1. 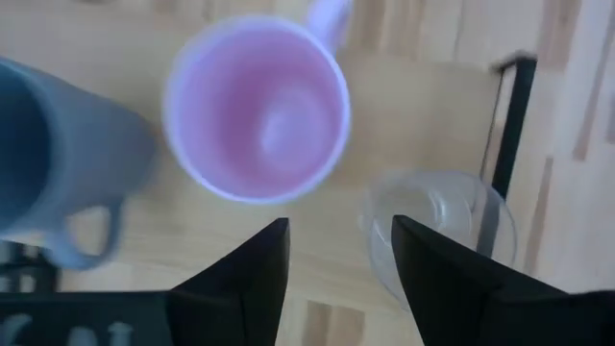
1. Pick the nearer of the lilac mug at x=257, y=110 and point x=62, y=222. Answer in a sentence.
Between the lilac mug at x=257, y=110 and point x=62, y=222, the one that comes first in depth is point x=62, y=222.
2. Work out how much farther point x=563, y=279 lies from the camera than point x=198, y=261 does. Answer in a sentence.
Measured from the camera, point x=563, y=279 sits behind point x=198, y=261 by 137 millimetres.
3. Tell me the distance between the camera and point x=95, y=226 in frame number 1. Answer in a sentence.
The distance from the camera to point x=95, y=226 in frame number 1 comes out to 246 millimetres.
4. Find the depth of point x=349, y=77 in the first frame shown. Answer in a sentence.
Point x=349, y=77 in the first frame shown appears at a camera distance of 230 millimetres.
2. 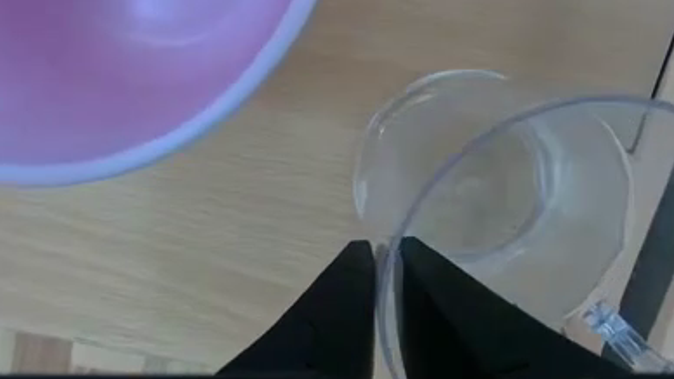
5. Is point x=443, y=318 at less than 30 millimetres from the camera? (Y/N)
N
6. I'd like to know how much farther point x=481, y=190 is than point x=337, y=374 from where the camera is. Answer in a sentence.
The range offset of point x=481, y=190 beyond point x=337, y=374 is 113 millimetres.
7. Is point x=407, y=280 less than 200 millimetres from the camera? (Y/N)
Y
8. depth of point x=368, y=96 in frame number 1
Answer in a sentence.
The camera sees point x=368, y=96 in frame number 1 at a depth of 231 millimetres.
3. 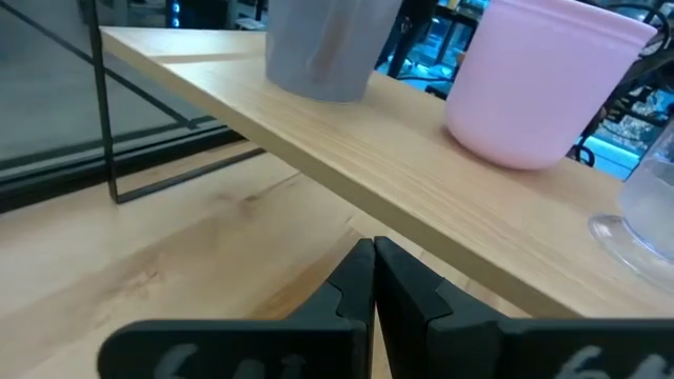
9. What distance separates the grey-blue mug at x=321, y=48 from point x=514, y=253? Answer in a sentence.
Measured in 3D, the distance from the grey-blue mug at x=321, y=48 to point x=514, y=253 is 143 millimetres.
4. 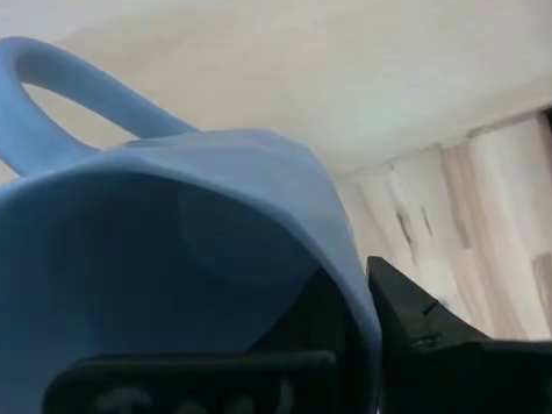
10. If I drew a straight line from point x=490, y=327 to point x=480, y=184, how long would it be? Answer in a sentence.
Measured point to point, point x=490, y=327 and point x=480, y=184 are 130 millimetres apart.
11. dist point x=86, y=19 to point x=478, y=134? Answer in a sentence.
A straight line from point x=86, y=19 to point x=478, y=134 would be 300 millimetres long.
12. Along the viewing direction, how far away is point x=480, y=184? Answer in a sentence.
The range from the camera to point x=480, y=184 is 319 millimetres.
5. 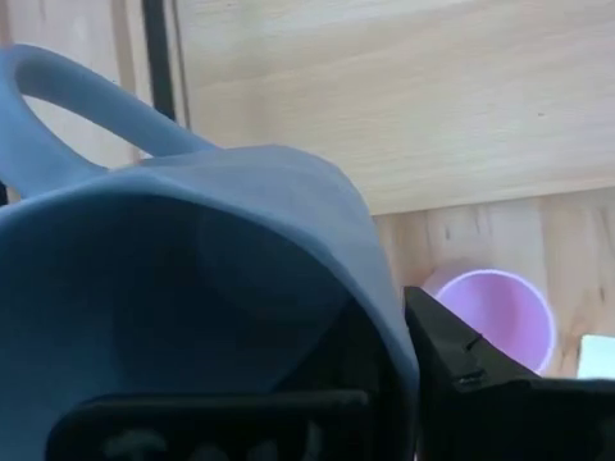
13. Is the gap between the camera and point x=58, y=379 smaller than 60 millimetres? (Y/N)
N
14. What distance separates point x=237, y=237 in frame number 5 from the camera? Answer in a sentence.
Point x=237, y=237 in frame number 5 lies at roughly 142 millimetres from the camera.
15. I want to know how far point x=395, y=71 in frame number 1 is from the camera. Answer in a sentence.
Point x=395, y=71 in frame number 1 lies at roughly 229 millimetres from the camera.
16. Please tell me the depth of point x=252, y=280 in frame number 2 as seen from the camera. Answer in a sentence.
From where the picture was taken, point x=252, y=280 in frame number 2 is about 184 millimetres away.
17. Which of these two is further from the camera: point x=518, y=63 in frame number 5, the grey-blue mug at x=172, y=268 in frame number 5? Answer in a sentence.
Seen from the camera, of point x=518, y=63 in frame number 5 and the grey-blue mug at x=172, y=268 in frame number 5 the further one is point x=518, y=63 in frame number 5.
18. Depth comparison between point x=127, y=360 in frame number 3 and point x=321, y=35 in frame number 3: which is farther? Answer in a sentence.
Between point x=321, y=35 in frame number 3 and point x=127, y=360 in frame number 3, the one that lies farther from the camera is point x=321, y=35 in frame number 3.
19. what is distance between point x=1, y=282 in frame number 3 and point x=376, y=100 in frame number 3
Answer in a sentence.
In the real scene, point x=1, y=282 in frame number 3 and point x=376, y=100 in frame number 3 are separated by 279 millimetres, point to point.
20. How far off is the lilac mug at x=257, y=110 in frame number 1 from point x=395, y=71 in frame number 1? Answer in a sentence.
The Euclidean distance from point x=395, y=71 in frame number 1 to the lilac mug at x=257, y=110 in frame number 1 measures 105 millimetres.
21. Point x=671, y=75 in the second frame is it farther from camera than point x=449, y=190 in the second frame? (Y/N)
Y
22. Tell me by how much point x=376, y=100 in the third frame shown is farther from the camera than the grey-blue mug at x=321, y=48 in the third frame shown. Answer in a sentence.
From the camera, point x=376, y=100 in the third frame shown is more distant than the grey-blue mug at x=321, y=48 in the third frame shown by 63 millimetres.
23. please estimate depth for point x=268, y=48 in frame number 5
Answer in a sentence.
The estimated depth of point x=268, y=48 in frame number 5 from the camera is 231 millimetres.
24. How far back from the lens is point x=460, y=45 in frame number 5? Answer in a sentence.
Measured from the camera, point x=460, y=45 in frame number 5 is 215 millimetres away.
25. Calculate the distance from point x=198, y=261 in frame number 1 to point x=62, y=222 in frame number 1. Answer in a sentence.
Measured in 3D, the distance from point x=198, y=261 in frame number 1 to point x=62, y=222 in frame number 1 is 102 millimetres.
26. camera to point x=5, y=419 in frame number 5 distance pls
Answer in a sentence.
The camera sees point x=5, y=419 in frame number 5 at a depth of 84 millimetres.
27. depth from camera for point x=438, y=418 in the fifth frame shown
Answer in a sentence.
Point x=438, y=418 in the fifth frame shown lies at roughly 69 millimetres from the camera.
